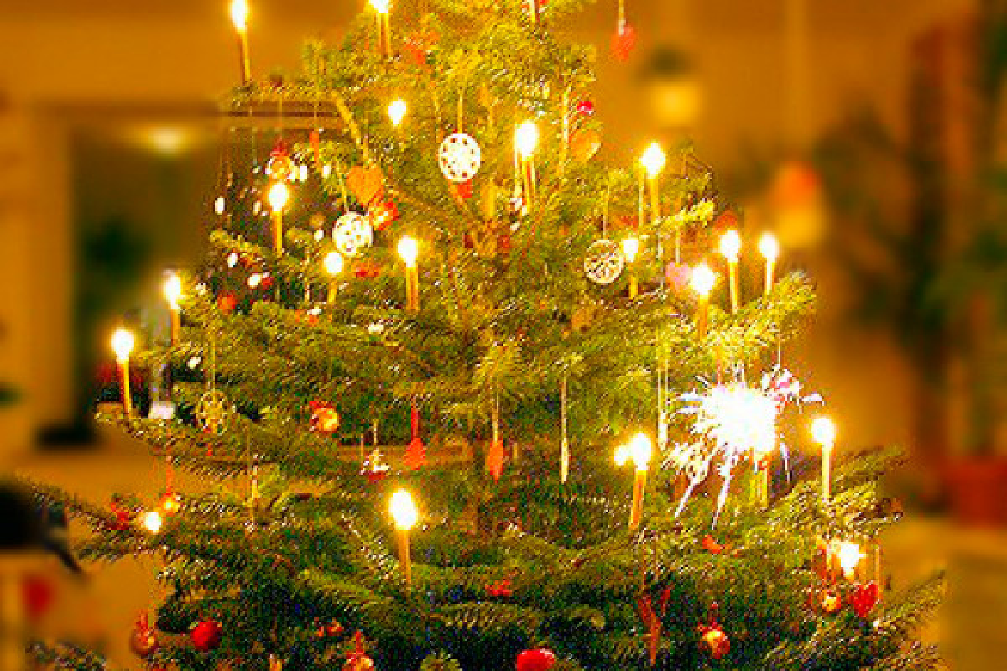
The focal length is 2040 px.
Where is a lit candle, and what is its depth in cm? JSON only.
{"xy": [405, 527], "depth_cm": 229.9}
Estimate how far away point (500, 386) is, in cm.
236.4
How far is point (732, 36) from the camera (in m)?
1.228
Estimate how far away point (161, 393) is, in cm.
284.2
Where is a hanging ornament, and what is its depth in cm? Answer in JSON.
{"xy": [417, 442], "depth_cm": 251.4}
